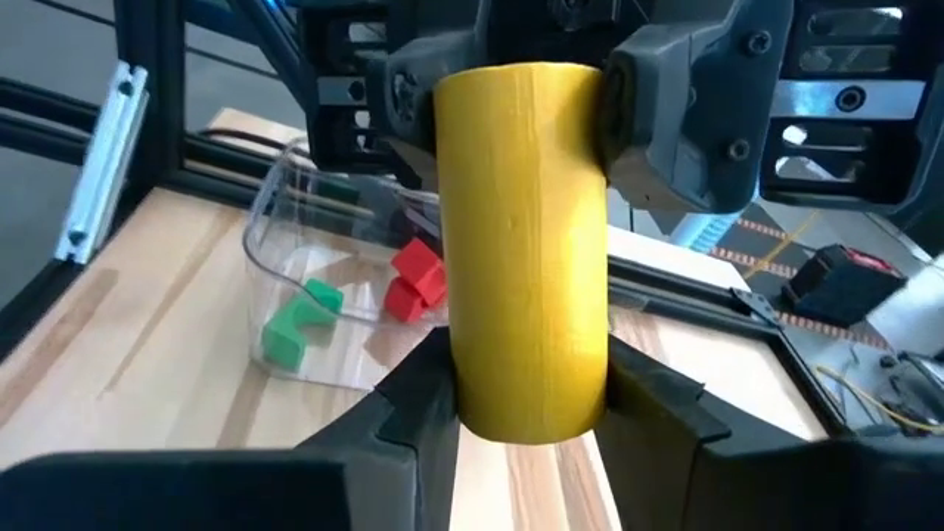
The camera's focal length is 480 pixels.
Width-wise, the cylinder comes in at 28 mm.
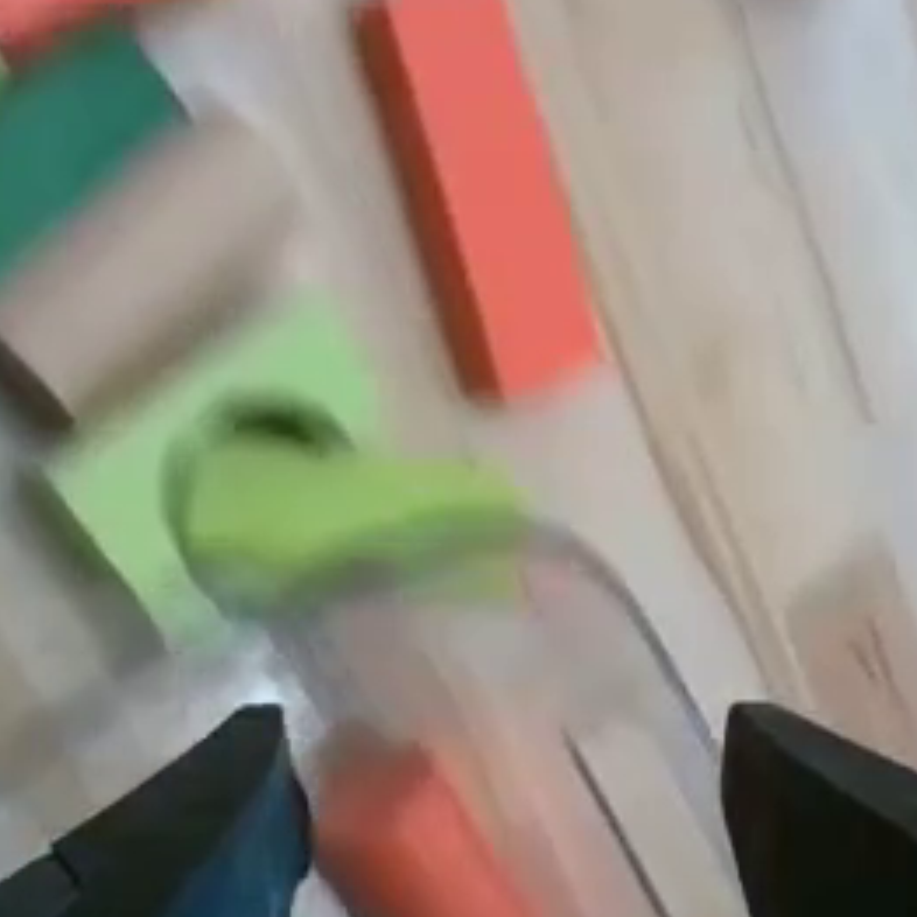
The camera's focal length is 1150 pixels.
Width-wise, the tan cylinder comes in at 29 mm.
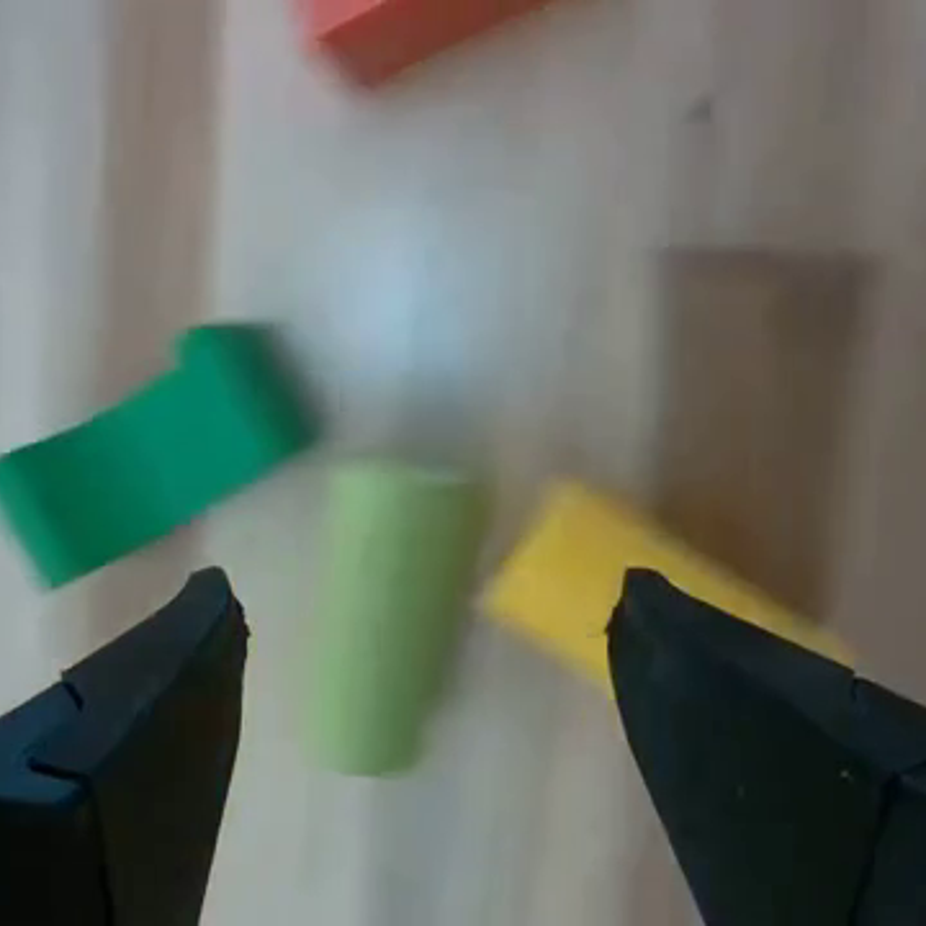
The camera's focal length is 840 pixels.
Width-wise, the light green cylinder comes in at 27 mm.
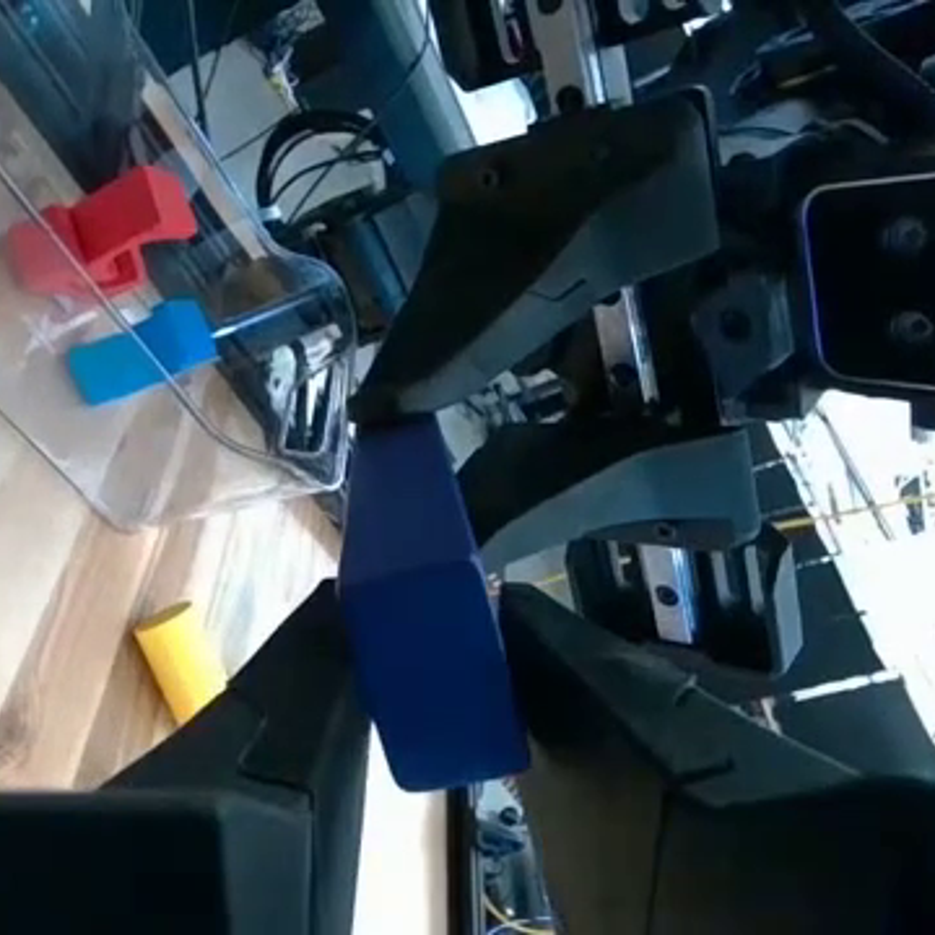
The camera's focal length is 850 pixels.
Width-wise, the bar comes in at 15 mm.
